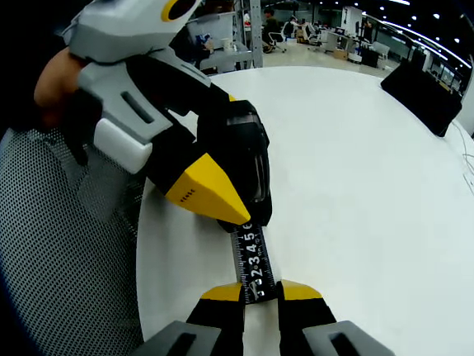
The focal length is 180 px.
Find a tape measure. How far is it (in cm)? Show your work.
Pixel: (252, 261)
Endpoints: (235, 267), (269, 258)
Apparent size = √((269 − 235)² + (267 − 258)²) = 35 px
Real size ≈ 2.6 cm
Distance from the camera = focal length × real size ÷ apparent size = 180 × 2.6 ÷ 35 = 13.4 cm
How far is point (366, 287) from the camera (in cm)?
11.8
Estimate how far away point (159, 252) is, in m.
0.142
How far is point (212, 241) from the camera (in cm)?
14.7
